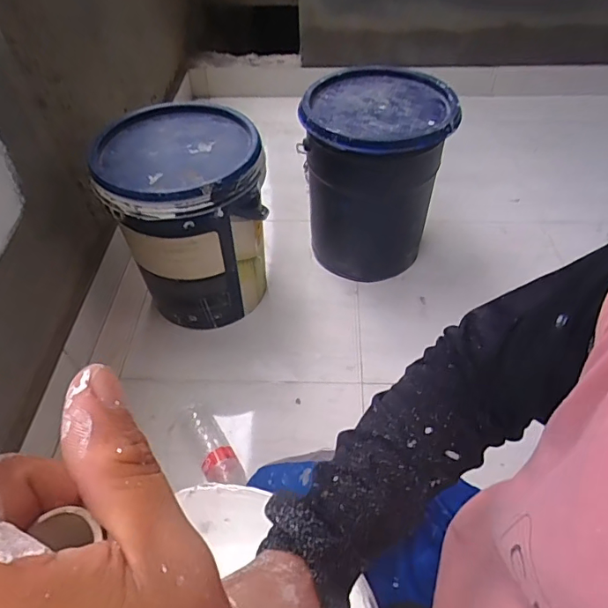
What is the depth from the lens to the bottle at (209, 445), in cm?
89.0
